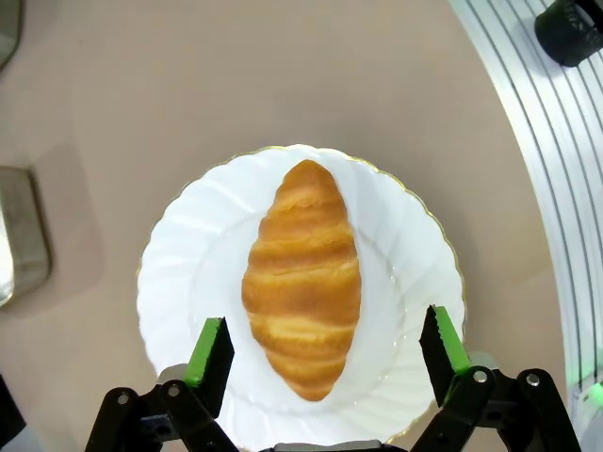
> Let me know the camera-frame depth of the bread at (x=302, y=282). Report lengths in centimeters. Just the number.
17
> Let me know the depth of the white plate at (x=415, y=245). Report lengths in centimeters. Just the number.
20
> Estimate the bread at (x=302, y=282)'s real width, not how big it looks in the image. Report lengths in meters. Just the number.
0.06
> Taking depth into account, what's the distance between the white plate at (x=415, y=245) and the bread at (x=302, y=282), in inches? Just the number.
3
